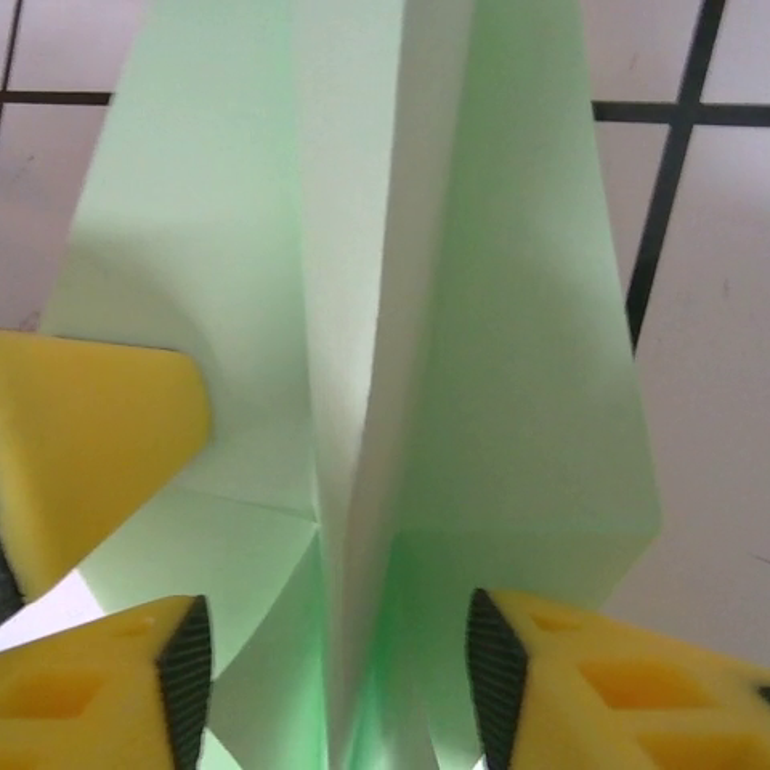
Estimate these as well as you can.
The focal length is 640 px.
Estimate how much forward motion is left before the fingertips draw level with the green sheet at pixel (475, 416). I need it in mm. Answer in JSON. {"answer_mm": 24}
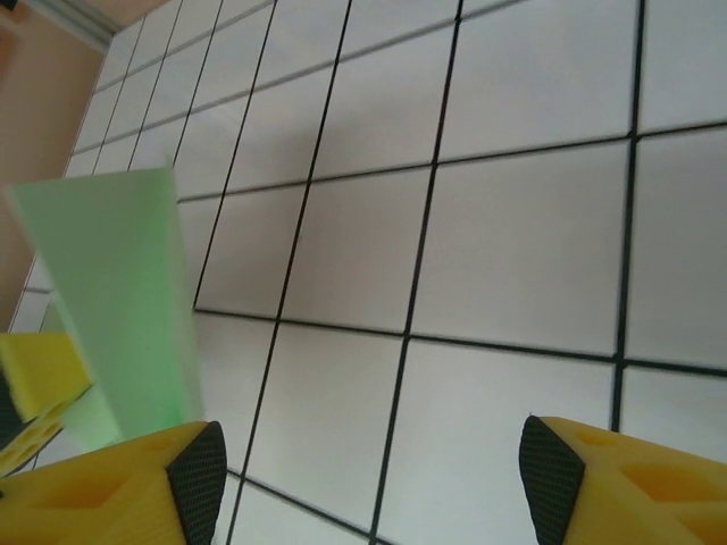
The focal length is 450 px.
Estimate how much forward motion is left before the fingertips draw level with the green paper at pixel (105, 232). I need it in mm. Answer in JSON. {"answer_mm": 84}
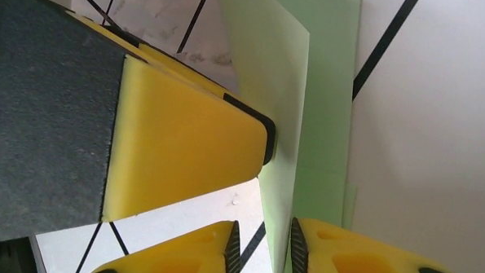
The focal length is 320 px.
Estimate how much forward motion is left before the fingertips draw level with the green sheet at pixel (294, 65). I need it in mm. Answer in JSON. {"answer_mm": 53}
